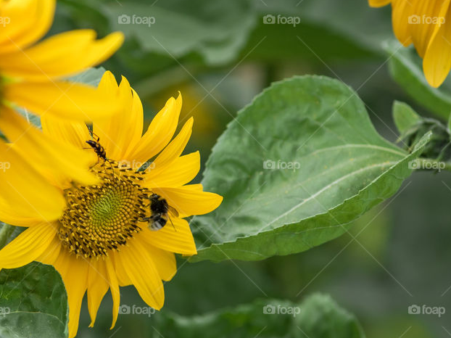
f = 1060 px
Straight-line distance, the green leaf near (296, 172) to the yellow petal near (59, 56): 14cm.
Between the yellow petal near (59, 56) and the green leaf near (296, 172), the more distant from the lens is the green leaf.
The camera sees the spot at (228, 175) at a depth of 44cm.
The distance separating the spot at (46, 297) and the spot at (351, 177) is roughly 14cm.
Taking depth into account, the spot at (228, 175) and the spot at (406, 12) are 10cm apart.
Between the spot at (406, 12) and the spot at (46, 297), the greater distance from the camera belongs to the spot at (406, 12).
